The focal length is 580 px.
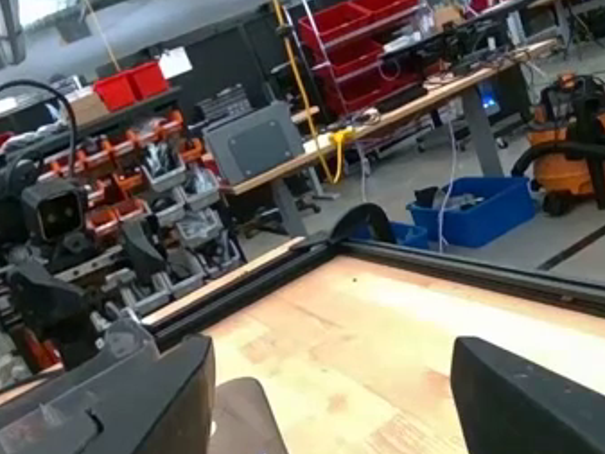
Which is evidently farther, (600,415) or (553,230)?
(553,230)

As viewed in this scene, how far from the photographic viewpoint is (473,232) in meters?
2.825

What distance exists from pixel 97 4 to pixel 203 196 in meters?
3.119

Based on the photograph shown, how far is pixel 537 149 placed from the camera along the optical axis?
2.821 meters

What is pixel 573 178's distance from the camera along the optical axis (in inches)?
107.90

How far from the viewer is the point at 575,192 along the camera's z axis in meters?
2.778

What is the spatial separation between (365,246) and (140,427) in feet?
2.281

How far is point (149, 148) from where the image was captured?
2.287m

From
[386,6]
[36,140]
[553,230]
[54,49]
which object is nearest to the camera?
[36,140]

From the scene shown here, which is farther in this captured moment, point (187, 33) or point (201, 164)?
point (187, 33)

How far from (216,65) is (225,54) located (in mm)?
120

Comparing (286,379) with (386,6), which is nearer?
(286,379)

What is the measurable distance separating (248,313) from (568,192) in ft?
8.183

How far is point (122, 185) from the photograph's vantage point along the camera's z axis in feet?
7.542

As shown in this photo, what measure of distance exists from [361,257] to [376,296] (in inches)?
5.25

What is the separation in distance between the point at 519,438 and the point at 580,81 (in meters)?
2.961

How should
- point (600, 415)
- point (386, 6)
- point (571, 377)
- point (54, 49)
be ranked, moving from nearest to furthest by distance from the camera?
point (600, 415), point (571, 377), point (54, 49), point (386, 6)

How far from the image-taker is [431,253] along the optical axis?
2.125 feet

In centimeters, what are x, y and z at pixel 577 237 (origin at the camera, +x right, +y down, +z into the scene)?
(117.0, 4.9, 251.9)

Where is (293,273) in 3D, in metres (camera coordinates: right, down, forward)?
(-0.013, 0.064, 0.791)

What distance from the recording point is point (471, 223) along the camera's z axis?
2.817 metres

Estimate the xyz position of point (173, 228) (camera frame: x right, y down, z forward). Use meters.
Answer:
(-0.529, 0.009, 2.358)

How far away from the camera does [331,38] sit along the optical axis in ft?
16.809
